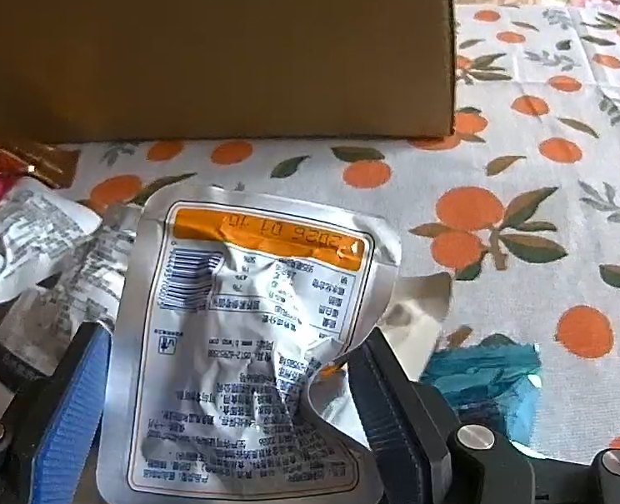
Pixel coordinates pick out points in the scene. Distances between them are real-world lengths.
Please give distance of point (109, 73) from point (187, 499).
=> It's about 21.0cm.
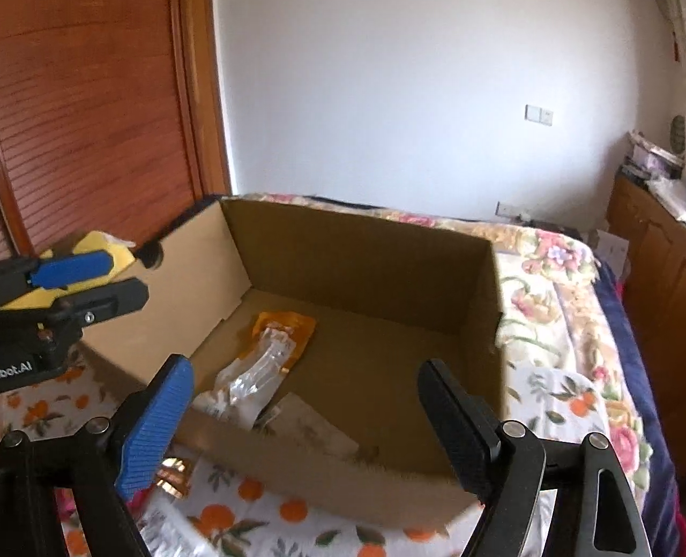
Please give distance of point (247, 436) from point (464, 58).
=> It's about 188.4cm.
